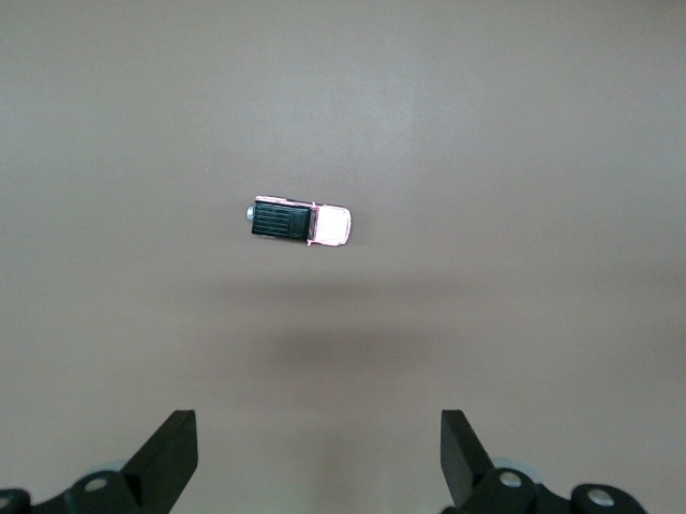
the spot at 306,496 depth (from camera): 64 centimetres.
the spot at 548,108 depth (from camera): 53 centimetres.
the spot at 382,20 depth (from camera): 52 centimetres.
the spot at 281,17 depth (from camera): 51 centimetres.
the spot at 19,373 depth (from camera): 60 centimetres.
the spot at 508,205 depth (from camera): 56 centimetres.
